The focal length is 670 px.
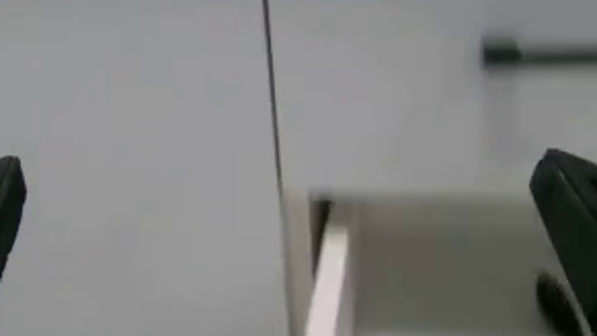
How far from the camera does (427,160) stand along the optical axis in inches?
18.71

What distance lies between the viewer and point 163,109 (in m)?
0.483

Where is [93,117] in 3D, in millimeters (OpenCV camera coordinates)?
(-154, -37, 493)

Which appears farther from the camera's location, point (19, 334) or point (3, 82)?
point (19, 334)

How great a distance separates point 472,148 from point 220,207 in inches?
7.36

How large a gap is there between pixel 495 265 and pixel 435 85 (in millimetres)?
298

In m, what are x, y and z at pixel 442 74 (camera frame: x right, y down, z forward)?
(0.091, -0.059, 0.450)

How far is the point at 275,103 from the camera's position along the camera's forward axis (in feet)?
1.547

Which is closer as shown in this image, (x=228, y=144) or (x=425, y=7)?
(x=425, y=7)

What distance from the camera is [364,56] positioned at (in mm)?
450

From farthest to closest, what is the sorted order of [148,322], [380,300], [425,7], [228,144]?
[380,300], [148,322], [228,144], [425,7]

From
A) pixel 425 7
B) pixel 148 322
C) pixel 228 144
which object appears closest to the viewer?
pixel 425 7

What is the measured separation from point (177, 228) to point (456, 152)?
0.714ft

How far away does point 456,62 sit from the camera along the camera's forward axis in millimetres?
446

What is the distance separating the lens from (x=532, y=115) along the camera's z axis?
454 millimetres

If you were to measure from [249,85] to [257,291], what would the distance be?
174mm

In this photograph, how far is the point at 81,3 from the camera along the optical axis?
456 millimetres

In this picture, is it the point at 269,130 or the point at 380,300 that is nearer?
the point at 269,130

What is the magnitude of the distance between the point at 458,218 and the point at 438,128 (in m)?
0.284

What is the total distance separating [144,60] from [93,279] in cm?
20.5

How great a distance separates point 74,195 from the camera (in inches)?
20.67

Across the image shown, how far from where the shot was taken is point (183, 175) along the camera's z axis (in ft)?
1.653

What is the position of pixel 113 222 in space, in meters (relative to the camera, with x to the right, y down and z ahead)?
(-0.150, 0.044, 0.530)
